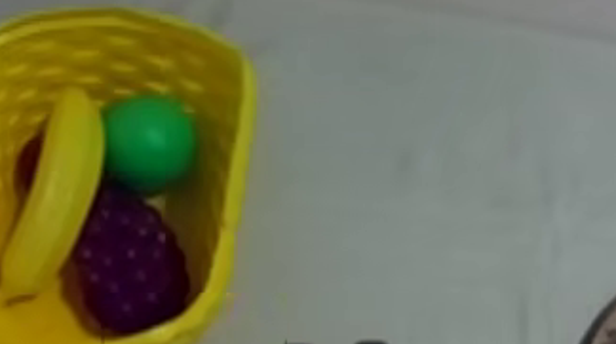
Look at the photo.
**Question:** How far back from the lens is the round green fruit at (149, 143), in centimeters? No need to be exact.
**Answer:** roughly 45 cm

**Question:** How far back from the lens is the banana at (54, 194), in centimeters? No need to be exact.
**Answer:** roughly 41 cm

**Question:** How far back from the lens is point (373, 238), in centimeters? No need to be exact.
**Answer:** roughly 51 cm

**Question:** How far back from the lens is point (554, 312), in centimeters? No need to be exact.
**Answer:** roughly 48 cm

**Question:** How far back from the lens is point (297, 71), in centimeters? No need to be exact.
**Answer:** roughly 59 cm

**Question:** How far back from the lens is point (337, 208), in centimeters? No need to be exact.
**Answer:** roughly 52 cm

